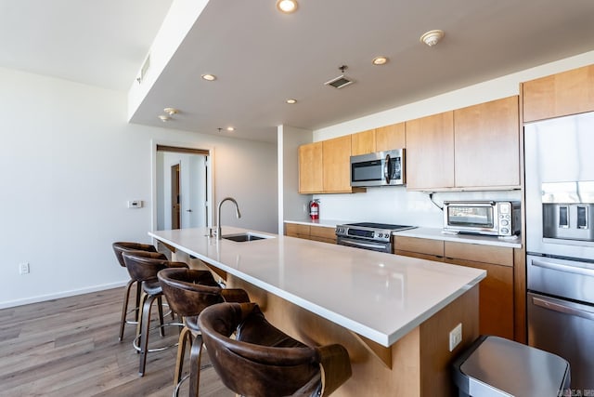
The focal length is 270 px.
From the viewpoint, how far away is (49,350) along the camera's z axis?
2316mm

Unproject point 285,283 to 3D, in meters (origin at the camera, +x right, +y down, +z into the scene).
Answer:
(-0.05, 0.37, 1.19)

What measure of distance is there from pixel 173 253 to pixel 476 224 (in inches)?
123

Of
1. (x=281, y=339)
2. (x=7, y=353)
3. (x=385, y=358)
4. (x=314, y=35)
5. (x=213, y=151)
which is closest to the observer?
(x=385, y=358)

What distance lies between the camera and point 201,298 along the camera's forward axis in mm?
1332

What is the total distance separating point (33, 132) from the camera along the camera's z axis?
3338 mm

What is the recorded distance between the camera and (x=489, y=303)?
2164 millimetres

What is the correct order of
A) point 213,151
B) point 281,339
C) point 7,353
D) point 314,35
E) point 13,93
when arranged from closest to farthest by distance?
1. point 281,339
2. point 314,35
3. point 7,353
4. point 13,93
5. point 213,151

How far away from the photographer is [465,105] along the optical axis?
2848 millimetres

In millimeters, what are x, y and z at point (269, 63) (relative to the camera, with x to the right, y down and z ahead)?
(-226, -1111, 2242)

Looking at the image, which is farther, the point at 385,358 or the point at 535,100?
the point at 535,100

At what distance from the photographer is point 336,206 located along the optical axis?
4.27 m

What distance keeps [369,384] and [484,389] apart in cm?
41

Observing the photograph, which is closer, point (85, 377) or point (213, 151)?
point (85, 377)

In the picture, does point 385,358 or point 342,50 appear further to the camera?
point 342,50

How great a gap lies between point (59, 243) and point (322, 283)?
12.9 feet

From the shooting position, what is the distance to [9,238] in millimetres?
3225

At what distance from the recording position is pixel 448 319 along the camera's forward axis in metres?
1.10

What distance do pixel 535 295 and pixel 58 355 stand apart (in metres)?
3.69

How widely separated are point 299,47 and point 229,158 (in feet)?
10.6

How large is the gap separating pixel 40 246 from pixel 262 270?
3.61 m

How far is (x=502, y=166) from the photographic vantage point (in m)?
2.34

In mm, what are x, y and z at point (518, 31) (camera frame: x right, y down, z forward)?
(1509, -1139, 1852)
